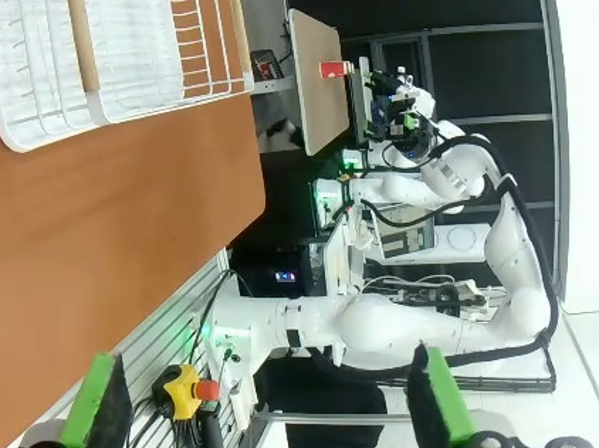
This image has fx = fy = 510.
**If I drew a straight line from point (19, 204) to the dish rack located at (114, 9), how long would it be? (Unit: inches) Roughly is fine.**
Straight line: 13 in.

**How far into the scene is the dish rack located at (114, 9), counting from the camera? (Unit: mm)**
642 mm or so.

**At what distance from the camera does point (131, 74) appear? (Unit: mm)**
That's 686 mm.

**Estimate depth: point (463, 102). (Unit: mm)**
Close to 4687 mm.

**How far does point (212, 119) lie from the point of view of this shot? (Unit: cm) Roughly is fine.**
The camera is 96 cm from point (212, 119).

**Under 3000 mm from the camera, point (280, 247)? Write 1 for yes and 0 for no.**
1

